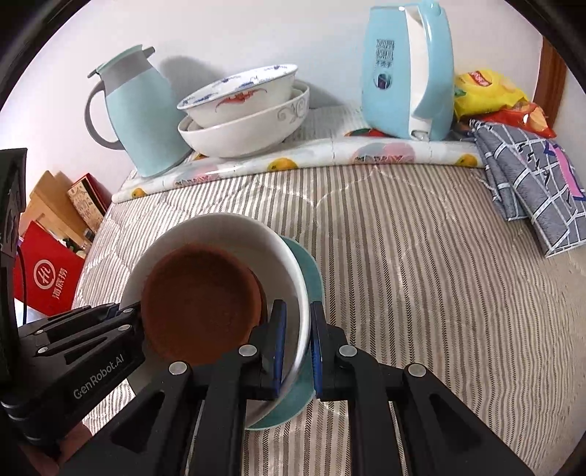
Work out how far point (293, 440) is from the camera's viewpoint. (Unit: cm) Tell me briefly.
Answer: Somewhere near 12.7 cm.
I'd like the distance from the camera to point (186, 132). (Unit: cm) Tell me briefly.
Answer: 22.7 cm from the camera.
Point (110, 233) is how far from point (420, 327) (cm)? Tell me briefly.
Answer: roughly 45.3 cm
how far is it point (458, 95) to point (293, 440)
(Unit: cm) Tell me briefly.
Answer: Roughly 48.4 cm.
